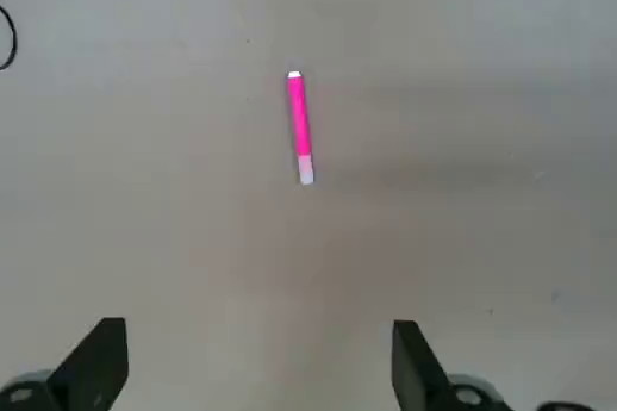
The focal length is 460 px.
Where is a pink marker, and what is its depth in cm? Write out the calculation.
Pixel: (299, 126)
Endpoints: (293, 71), (307, 183)
Size in the image = √((307 − 293)² + (183 − 71)²) = 113 px
Real size ≈ 13.4 cm
Distance from the camera = focal length × real size ÷ size in the image = 460 × 13.4 ÷ 113 = 54.5 cm
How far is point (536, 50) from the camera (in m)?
0.524
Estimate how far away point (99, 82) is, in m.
0.535
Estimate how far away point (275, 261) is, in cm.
59.4
